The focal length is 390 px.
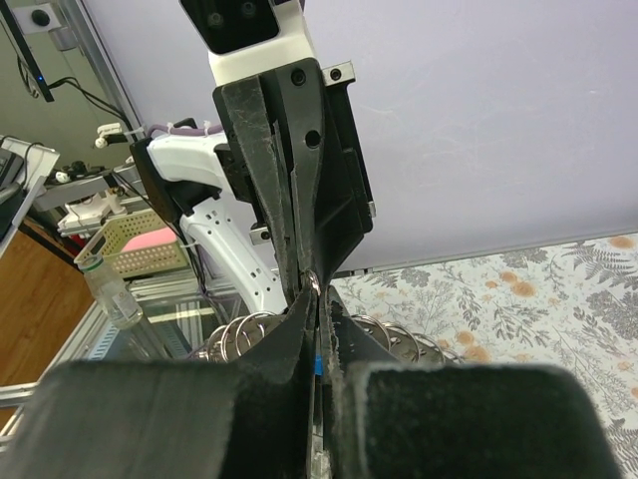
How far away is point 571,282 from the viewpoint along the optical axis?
27.39 inches

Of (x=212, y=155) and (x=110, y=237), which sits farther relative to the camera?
(x=110, y=237)

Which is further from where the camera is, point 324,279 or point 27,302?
point 27,302

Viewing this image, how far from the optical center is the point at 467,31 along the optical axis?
0.634 metres

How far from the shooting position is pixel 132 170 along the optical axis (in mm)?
766

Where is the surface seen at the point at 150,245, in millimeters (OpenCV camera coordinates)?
(-431, 5, 972)

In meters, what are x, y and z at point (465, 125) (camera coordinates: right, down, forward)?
(0.265, -0.221, 0.722)

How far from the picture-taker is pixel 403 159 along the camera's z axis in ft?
2.508

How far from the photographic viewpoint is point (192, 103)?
707 millimetres

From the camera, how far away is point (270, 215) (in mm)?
181

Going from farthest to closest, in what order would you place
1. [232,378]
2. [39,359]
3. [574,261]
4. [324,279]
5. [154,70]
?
[39,359] > [574,261] > [154,70] > [324,279] > [232,378]

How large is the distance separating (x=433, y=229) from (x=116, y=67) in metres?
0.686

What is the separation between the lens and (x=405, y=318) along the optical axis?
707 mm

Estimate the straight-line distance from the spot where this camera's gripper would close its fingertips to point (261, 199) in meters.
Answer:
0.062

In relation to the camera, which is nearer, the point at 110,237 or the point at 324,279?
the point at 324,279

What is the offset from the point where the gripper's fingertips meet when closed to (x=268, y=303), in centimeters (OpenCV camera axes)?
(-7.5, 6.5, 40.0)

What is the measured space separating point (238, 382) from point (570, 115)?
0.853 m

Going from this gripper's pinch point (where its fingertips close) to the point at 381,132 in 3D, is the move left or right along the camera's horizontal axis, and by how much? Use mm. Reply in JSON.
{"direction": "right", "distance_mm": 112}

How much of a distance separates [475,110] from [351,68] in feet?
1.912

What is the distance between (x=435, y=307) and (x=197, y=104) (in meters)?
0.571

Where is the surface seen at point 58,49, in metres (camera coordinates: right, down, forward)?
(-0.442, -0.326, 0.646)

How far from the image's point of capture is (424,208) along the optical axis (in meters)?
0.825

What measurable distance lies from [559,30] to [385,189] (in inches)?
15.36

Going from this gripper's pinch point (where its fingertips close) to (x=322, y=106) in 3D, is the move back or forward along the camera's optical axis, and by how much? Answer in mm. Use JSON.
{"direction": "forward", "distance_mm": 41}

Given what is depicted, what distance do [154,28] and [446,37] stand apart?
19.05 inches

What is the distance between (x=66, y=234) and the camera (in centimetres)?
132.7

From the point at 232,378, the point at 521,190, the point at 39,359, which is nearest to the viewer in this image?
the point at 232,378
